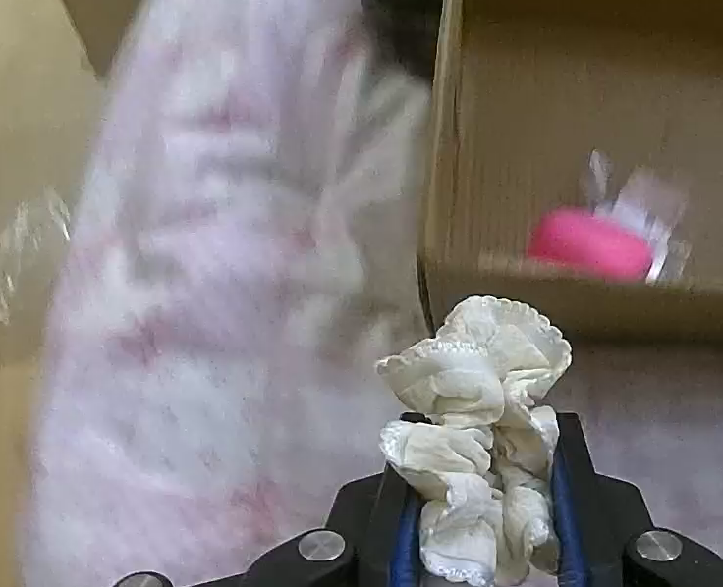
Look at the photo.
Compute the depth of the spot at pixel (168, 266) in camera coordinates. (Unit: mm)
Maybe 268 mm.
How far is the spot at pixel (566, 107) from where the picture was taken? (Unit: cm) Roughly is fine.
Estimated at 27 cm.
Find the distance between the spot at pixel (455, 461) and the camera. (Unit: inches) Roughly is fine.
4 in.
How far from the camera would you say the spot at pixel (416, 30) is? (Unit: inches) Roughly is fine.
That's 12 in.
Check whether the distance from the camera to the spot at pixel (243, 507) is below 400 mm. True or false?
true
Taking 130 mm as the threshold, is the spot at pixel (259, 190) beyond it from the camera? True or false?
true
